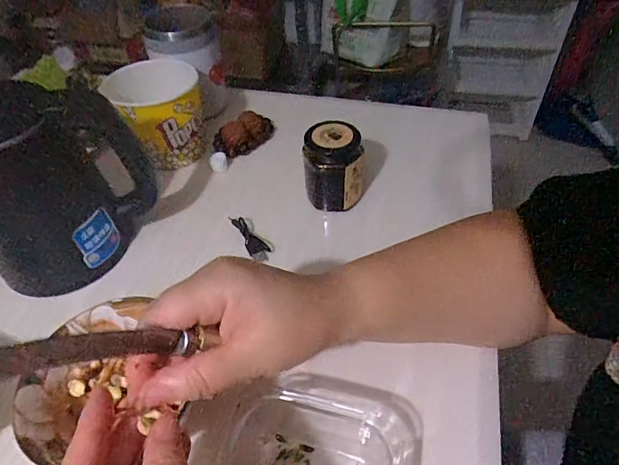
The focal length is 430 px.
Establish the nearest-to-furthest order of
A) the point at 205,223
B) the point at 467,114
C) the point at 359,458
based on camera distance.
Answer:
the point at 359,458, the point at 205,223, the point at 467,114

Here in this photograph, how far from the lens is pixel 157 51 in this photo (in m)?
0.56

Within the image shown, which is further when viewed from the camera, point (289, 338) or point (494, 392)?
point (494, 392)

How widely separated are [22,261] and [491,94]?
640 millimetres

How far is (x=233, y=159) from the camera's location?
0.56m

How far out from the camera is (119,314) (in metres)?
0.35

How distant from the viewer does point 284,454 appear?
322 mm

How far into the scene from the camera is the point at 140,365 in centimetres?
23.9

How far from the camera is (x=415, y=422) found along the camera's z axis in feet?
1.11

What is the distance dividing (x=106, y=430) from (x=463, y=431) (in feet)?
0.82

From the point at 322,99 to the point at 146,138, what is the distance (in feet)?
0.88

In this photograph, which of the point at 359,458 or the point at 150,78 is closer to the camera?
the point at 359,458

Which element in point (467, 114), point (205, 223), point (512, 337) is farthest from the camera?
point (467, 114)

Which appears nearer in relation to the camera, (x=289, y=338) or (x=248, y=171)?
(x=289, y=338)

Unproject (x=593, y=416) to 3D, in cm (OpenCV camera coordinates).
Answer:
(30.5, 19.7, 46.1)

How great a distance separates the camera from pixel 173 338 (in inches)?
9.58

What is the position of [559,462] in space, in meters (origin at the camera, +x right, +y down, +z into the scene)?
(0.269, 0.248, 0.466)

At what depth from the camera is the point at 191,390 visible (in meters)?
0.23

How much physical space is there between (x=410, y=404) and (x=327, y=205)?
0.23 meters

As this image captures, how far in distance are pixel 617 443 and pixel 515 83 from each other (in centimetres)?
46.7

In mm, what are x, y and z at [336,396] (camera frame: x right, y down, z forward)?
(22, 133, 354)

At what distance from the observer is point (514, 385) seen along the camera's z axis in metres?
0.48

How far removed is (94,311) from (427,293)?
0.26 meters
